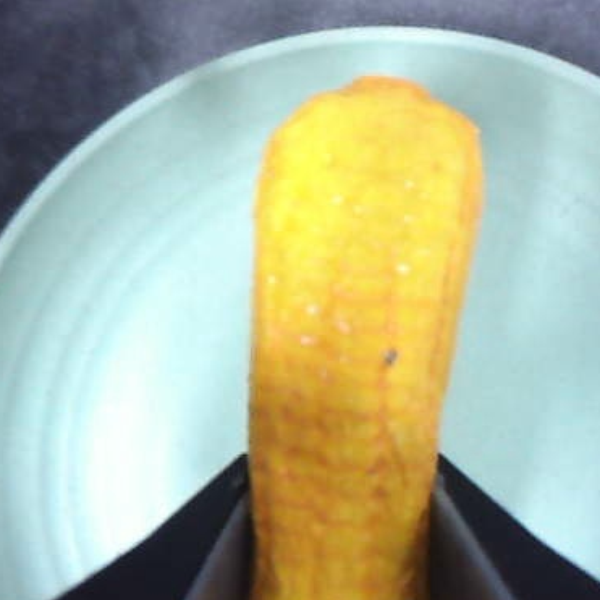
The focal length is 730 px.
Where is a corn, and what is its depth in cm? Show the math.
Position in the image: (359, 384)
Edges: (249, 397), (441, 405)
Size in the image = √((441 - 249)² + (405 - 397)²) = 192 px
Physical size ≈ 2.9 cm
Distance from the camera = focal length × physical size / size in the image = 730 × 2.9 / 192 = 11.0 cm
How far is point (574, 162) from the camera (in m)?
0.177
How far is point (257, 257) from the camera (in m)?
0.108
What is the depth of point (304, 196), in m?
0.102
